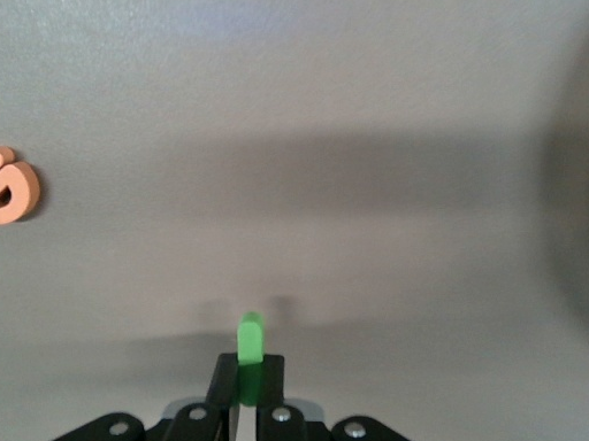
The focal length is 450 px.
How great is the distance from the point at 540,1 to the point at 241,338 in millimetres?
150

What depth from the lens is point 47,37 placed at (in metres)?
0.144

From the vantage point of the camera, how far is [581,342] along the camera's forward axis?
0.187 meters

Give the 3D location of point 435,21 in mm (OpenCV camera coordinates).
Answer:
(47, -67, 150)

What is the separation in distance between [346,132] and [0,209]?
4.92 inches

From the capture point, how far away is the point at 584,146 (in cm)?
16.4

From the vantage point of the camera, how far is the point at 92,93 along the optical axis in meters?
0.150

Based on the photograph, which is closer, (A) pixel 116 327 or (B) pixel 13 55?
(B) pixel 13 55

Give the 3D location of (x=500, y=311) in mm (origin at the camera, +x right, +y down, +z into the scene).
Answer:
(84, 37, 182)

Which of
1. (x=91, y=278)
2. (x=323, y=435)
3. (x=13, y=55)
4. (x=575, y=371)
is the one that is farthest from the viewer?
(x=575, y=371)

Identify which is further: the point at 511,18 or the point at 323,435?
the point at 511,18

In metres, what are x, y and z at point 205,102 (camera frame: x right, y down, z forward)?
(-0.031, -0.041, 0.153)

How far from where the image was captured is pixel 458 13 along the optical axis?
5.89 inches

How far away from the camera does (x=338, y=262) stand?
0.172 meters

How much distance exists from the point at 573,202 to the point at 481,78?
0.198 ft

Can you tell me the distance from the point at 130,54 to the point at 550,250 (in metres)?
0.171

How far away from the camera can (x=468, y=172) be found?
0.541ft

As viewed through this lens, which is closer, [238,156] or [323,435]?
[323,435]

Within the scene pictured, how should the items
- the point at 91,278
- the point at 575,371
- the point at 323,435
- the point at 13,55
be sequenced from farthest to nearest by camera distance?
1. the point at 575,371
2. the point at 91,278
3. the point at 13,55
4. the point at 323,435

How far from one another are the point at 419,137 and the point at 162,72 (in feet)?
0.303

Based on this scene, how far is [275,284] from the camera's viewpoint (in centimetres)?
17.4

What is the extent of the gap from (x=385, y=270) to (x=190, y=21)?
0.114m

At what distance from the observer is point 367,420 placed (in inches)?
4.41
